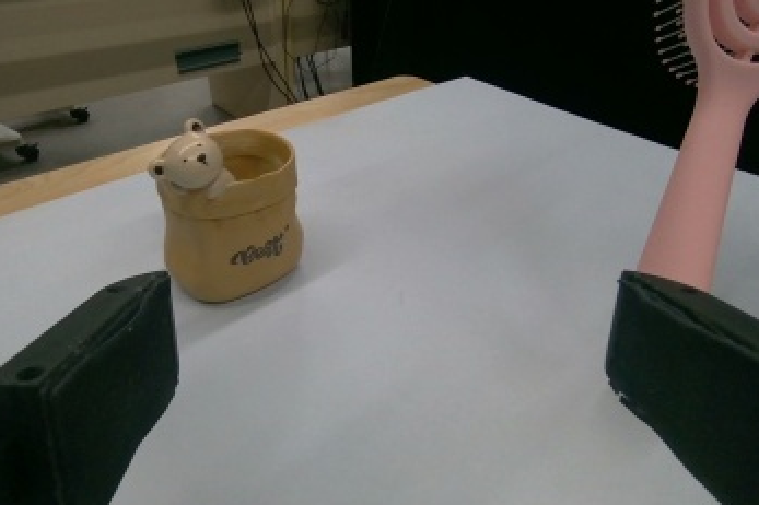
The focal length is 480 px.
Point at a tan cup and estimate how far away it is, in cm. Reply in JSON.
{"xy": [235, 235], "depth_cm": 25.6}
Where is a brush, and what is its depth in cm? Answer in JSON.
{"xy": [729, 40], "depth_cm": 18.2}
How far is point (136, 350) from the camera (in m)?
0.08
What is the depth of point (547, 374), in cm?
24.7
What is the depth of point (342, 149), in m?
0.45
